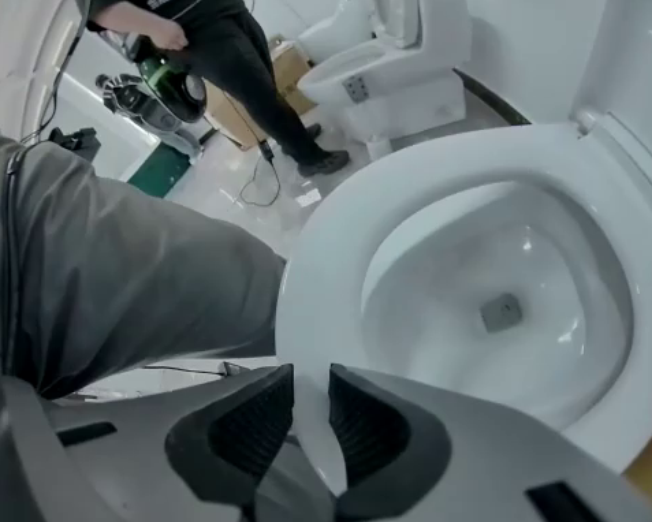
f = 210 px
distance from camera to the spot at [383, 94] (cm): 68.2
depth to the spot at [234, 141] (cm): 147.4
the spot at [178, 190] behind the spot at [327, 126] (depth) (cm): 86.8
measured depth of the spot at [335, 130] (cm): 110.7
additional distance the spot at [256, 152] beyond the spot at [306, 205] (cm): 45.2
distance the spot at [256, 152] to the spot at [306, 205] (cm): 85.4
range the spot at [327, 126] to the spot at [178, 190] (cm): 194.6
